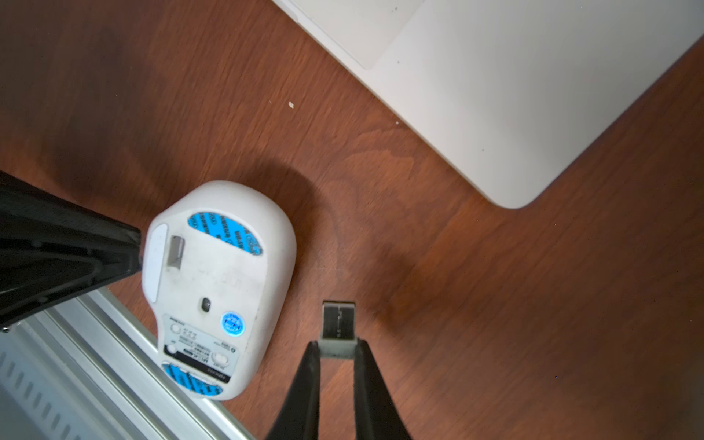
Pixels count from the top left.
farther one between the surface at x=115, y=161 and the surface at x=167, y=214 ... The surface at x=115, y=161.
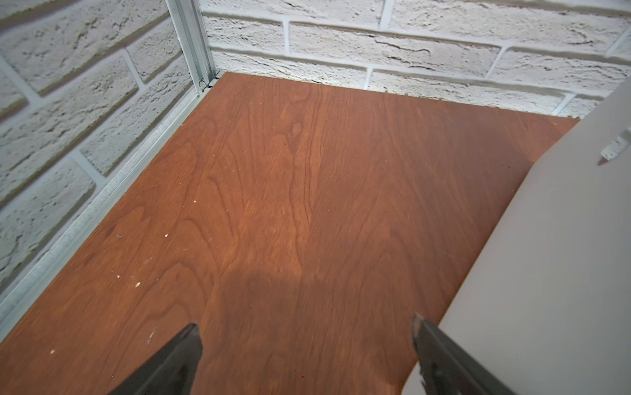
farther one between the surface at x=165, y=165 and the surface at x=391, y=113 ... The surface at x=391, y=113.
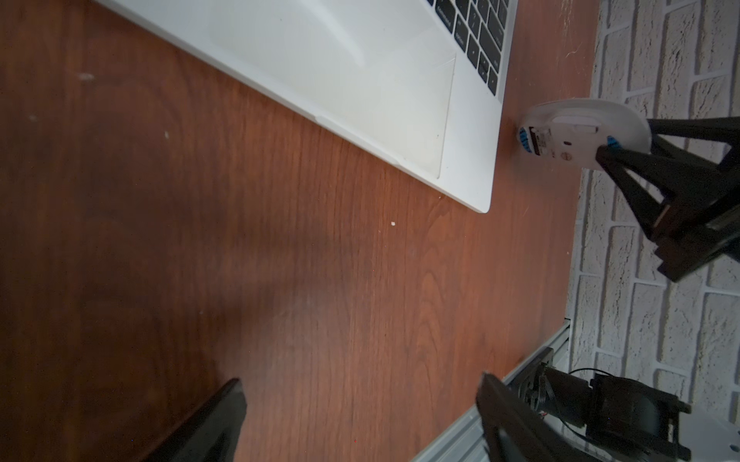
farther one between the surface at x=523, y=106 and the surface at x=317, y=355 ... The surface at x=523, y=106.
